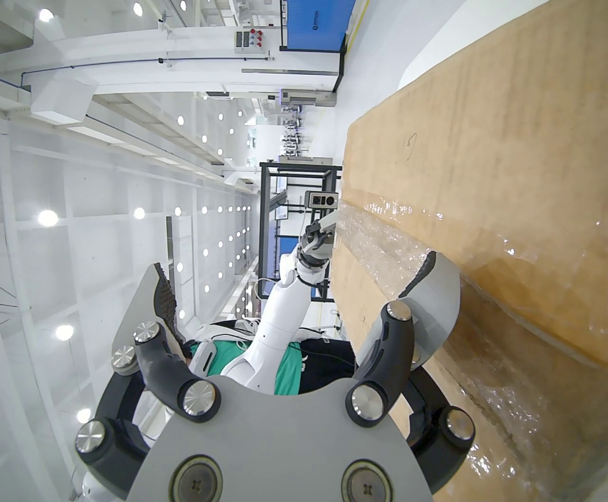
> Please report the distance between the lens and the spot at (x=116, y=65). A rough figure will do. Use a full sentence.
The range from the camera to the spot at (x=116, y=65) is 3.0 metres.
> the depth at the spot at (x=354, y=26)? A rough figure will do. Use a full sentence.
Looking through the camera, the spot at (x=354, y=26) is about 3.2 metres away.
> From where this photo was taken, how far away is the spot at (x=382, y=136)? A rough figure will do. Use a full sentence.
Seen from the camera, the spot at (x=382, y=136) lies at a depth of 0.2 metres.
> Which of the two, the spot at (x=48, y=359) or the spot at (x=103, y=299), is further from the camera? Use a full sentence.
In terms of distance to the camera, between the spot at (x=48, y=359) and the spot at (x=103, y=299) the larger belongs to the spot at (x=103, y=299).
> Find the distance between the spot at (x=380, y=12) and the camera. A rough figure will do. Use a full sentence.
In this image, the depth of the spot at (x=380, y=12) is roughly 2.2 metres.
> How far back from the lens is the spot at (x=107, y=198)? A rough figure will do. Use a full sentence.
The z-distance from the camera to the spot at (x=107, y=198) is 3.5 metres.
